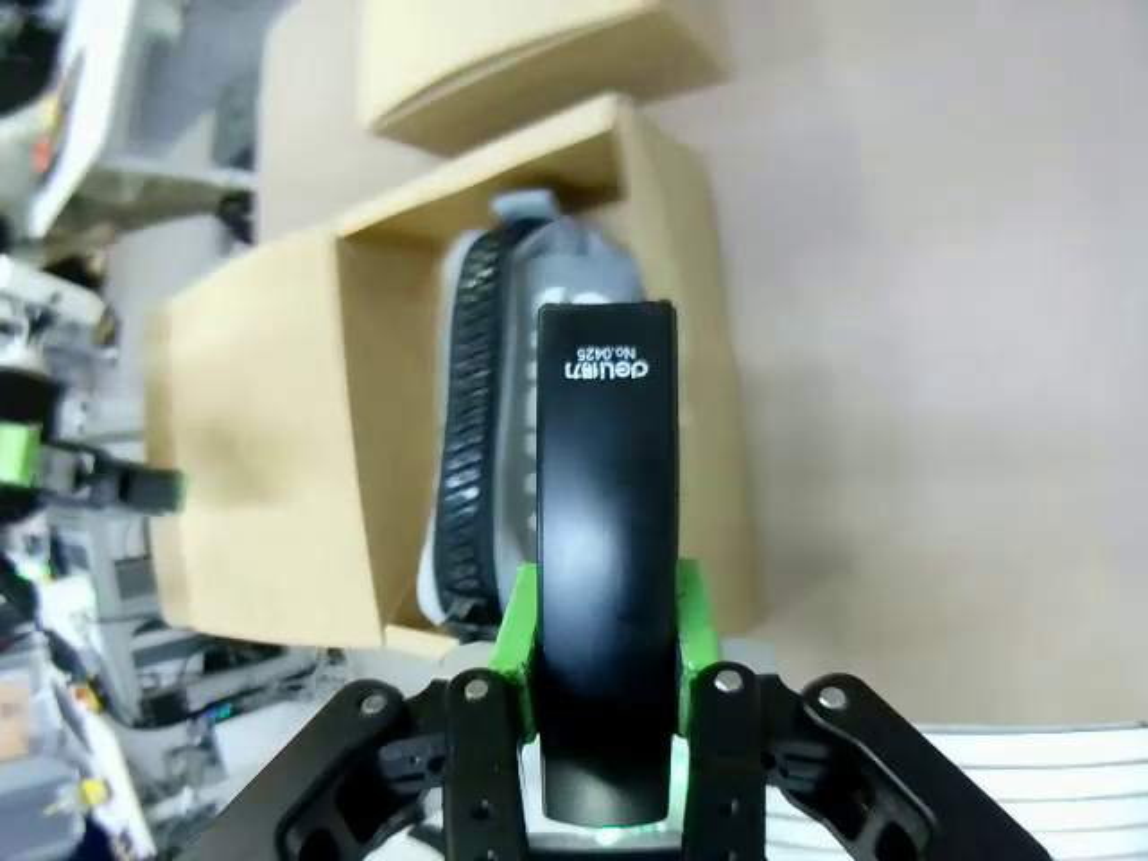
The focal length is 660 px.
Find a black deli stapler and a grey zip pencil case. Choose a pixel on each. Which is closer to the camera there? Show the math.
Black deli stapler: at (608, 485), depth ≈ 11.7 cm
Grey zip pencil case: at (490, 393), depth ≈ 27.1 cm
Depths: 11.7 < 27.1
Answer: black deli stapler
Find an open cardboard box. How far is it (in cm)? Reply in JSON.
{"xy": [253, 447], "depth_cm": 36.1}
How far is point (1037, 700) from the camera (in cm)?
23.7
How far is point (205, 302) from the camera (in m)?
0.380
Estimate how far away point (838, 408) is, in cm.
28.4
